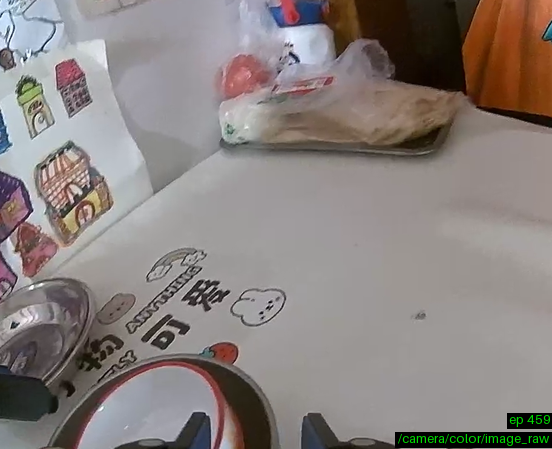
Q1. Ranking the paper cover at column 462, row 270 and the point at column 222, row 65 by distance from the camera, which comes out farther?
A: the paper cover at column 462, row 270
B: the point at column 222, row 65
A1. B: the point at column 222, row 65

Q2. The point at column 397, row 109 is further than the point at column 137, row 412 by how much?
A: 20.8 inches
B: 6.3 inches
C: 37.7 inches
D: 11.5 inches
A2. D: 11.5 inches

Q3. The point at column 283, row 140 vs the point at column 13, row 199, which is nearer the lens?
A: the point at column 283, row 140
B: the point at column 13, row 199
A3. B: the point at column 13, row 199

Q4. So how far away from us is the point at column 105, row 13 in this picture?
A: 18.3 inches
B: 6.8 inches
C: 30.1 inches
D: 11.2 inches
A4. A: 18.3 inches

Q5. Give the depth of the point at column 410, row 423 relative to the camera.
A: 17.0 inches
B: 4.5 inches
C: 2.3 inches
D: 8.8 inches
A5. D: 8.8 inches

